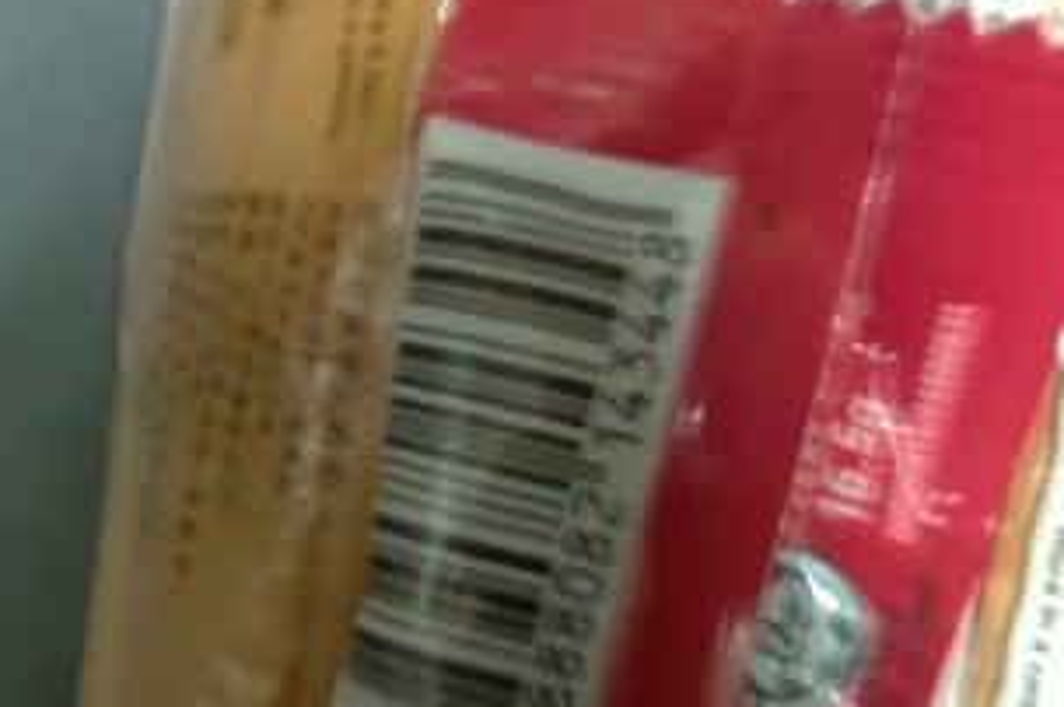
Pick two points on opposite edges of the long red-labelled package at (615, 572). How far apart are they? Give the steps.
Actual span: about 1.9 cm
Opposite edges: (374, 529), (756, 598)
Span in pixels = sqrt((756 - 374)^2 + (598 - 529)^2) = 388 px
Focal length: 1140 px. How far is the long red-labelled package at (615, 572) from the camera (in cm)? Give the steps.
Distance from the camera = focal length * actual span / span in pixels = 1140 * 1.9 / 388 = 5.6 cm
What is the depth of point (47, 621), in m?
0.101
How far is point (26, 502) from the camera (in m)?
0.100
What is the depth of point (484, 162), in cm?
5.4
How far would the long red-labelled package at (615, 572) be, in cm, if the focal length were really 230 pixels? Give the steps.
Distance from the camera = focal length * actual span / span in pixels = 230 * 1.9 / 388 = 1.1 cm
